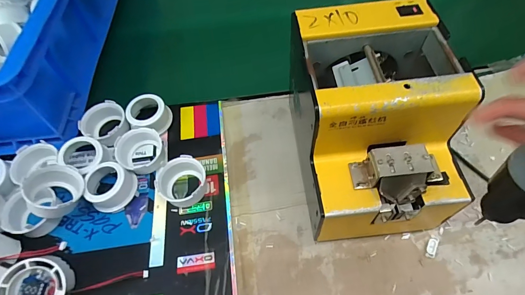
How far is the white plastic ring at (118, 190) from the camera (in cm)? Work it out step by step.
Edge pixels: (84, 186), (138, 186)
True size ≈ 6.0 cm
Apparent size = 138 − 84 = 54 px
Focal length ≈ 310 px
Distance from the camera = focal length × true size / apparent size = 310 × 6.0 / 54 = 34.4 cm
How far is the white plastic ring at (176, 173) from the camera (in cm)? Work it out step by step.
Edge pixels: (154, 182), (207, 182)
True size ≈ 5.9 cm
Apparent size = 207 − 154 = 53 px
Distance from the camera = focal length × true size / apparent size = 310 × 5.9 / 53 = 34.5 cm
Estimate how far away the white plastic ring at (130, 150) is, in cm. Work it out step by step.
Edge pixels: (114, 151), (166, 151)
True size ≈ 6.2 cm
Apparent size = 166 − 114 = 52 px
Distance from the camera = focal length × true size / apparent size = 310 × 6.2 / 52 = 37.0 cm
